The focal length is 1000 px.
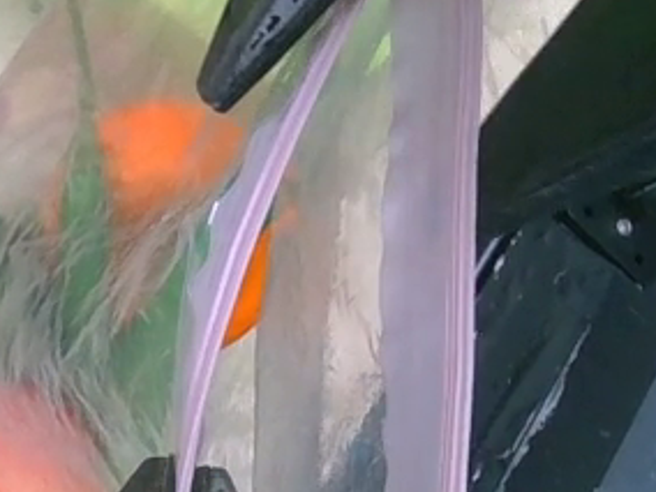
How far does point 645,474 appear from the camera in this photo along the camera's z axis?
53.8 cm

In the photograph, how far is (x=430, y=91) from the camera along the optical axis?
0.510 feet

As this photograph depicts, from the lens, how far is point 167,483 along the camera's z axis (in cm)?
12.6

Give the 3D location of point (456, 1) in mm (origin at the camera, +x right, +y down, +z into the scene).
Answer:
(19, -37, 155)

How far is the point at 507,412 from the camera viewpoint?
0.508 meters

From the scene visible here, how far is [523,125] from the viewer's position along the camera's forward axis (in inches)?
6.95

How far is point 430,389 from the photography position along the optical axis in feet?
0.463

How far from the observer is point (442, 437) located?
0.451 ft

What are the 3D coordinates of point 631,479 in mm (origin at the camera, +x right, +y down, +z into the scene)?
(158, 123, 533)

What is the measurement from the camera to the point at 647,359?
0.554 meters

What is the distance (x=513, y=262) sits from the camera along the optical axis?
0.530m
